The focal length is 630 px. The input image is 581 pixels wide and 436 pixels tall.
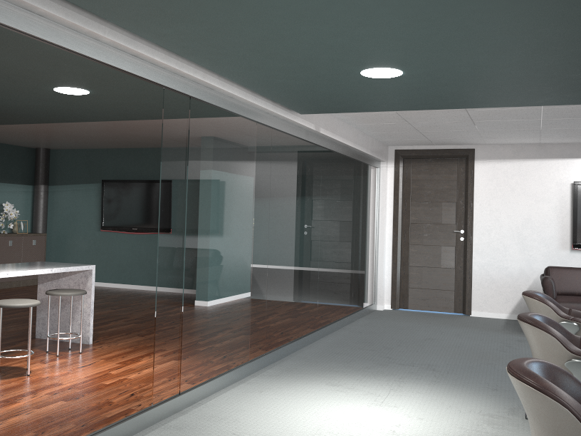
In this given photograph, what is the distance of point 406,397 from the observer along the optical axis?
4.23m

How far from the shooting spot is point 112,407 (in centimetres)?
379

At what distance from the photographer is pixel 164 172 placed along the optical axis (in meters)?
3.58

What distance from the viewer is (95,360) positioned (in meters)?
5.02

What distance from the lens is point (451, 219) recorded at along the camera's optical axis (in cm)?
825

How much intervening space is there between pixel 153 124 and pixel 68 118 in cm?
158

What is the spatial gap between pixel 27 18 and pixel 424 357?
13.8ft

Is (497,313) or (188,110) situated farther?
(497,313)

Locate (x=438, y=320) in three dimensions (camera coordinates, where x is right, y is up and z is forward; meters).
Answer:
(1.77, -1.23, 7.61)

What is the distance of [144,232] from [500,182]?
5282 mm

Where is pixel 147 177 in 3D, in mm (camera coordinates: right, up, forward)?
(-2252, 632, 9891)

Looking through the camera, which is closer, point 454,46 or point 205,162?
point 454,46

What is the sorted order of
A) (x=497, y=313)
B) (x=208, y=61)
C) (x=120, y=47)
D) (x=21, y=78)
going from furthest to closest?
1. (x=497, y=313)
2. (x=21, y=78)
3. (x=208, y=61)
4. (x=120, y=47)

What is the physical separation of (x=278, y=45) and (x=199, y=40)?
1.32 ft

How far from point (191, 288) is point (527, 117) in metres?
3.79

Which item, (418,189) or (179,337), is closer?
(179,337)

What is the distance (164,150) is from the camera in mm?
3571

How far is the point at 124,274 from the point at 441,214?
198 inches

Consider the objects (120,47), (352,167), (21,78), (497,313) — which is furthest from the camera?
(497,313)

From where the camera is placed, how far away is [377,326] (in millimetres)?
7057

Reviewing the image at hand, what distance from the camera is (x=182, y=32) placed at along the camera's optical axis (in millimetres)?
3006

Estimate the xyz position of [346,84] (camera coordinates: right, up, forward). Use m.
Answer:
(0.36, 0.86, 4.04)

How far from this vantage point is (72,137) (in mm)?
8814
